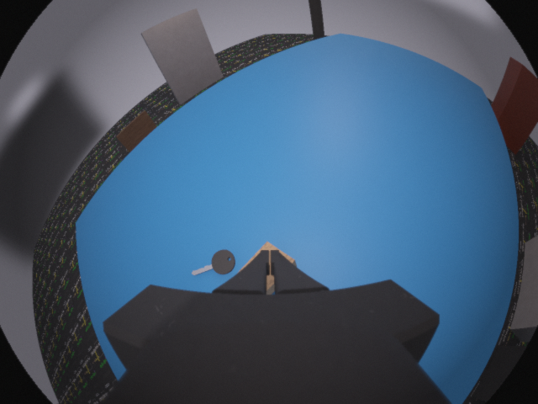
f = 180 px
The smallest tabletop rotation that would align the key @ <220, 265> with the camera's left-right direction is 30 degrees.
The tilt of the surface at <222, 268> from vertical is 90 degrees.
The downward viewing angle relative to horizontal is 58 degrees.
